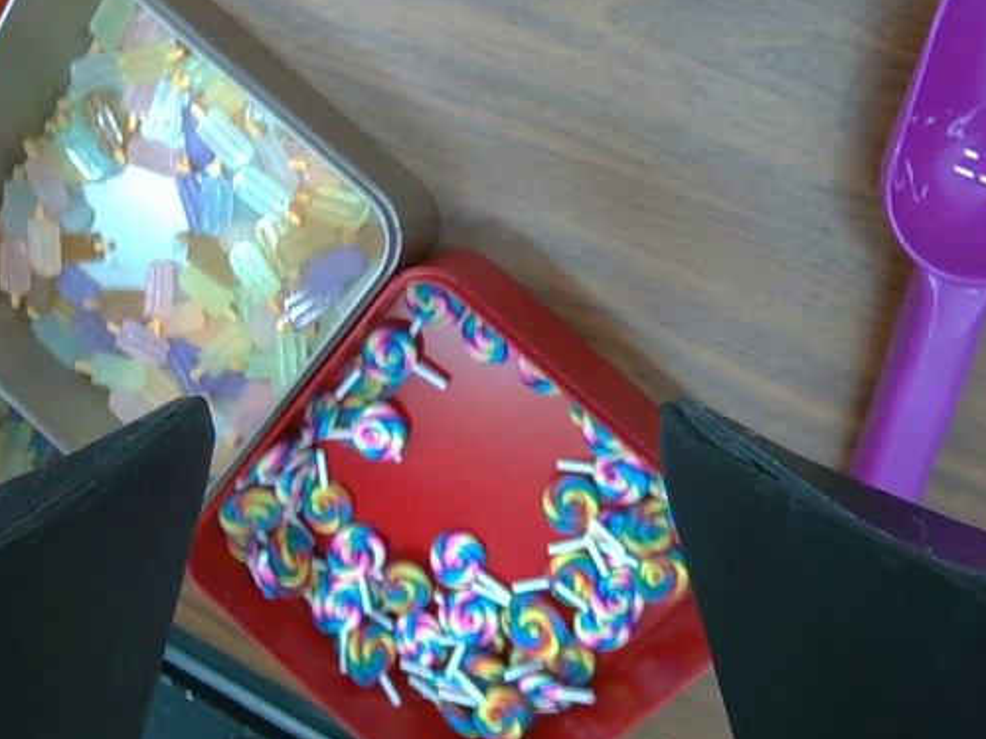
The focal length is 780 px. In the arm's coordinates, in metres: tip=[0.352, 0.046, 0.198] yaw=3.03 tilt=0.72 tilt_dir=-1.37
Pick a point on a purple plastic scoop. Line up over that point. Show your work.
Purple plastic scoop: pixel (969, 163)
Going straight down, the gripper lands at: (551, 275)
Offset right in the image ≈ 0.143 m
Offset up in the image ≈ 0.047 m
Image right, in the arm's axes = (cos(yaw), sin(yaw)) = (cos(3.03), sin(3.03)) = (-0.994, 0.111)
Image up, in the arm's axes = (-sin(yaw), cos(yaw)) = (-0.111, -0.994)
Move = offset right · image right + offset up · image up = 0.143 · (-0.994, 0.111) + 0.047 · (-0.111, -0.994) = (-0.147, -0.031) m
New position = tip + move = (0.352, 0.046) + (-0.147, -0.031) = (0.205, 0.015) m
Length of the move = √((-0.147)² + (-0.031)²) = 0.150 m
Lined up to begin with (within 0.02 m)? 0.150 ≥ 0.02, so no
